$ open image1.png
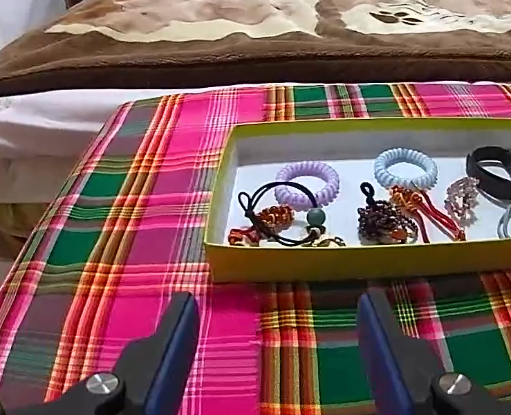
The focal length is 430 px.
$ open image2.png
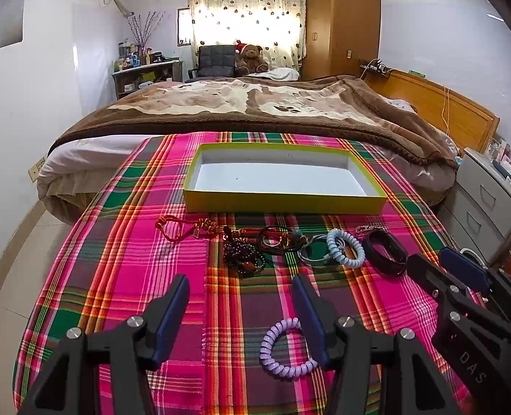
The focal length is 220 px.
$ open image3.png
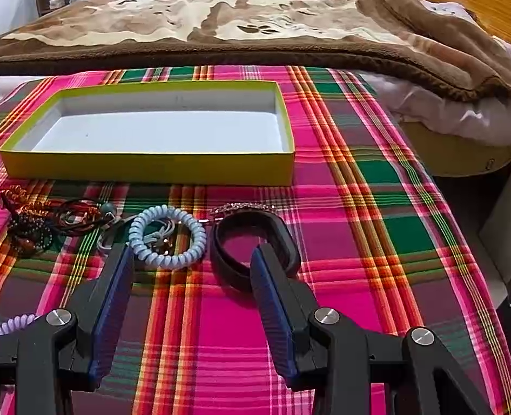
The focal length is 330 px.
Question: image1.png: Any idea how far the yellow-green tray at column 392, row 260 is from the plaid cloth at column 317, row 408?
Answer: 98 millimeters

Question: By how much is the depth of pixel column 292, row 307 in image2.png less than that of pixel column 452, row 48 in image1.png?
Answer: 394 millimeters

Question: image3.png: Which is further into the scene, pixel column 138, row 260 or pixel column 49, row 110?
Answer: Pixel column 49, row 110

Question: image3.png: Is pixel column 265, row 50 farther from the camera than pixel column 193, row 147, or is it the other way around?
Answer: Pixel column 265, row 50

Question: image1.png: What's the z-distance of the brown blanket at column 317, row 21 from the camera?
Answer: 860 millimeters

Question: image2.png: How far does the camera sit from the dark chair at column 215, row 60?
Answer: 2091 millimeters

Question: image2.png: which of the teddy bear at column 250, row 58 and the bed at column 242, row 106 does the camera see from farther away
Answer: The teddy bear

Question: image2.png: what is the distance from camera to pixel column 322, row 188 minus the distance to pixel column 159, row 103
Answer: -512 millimeters

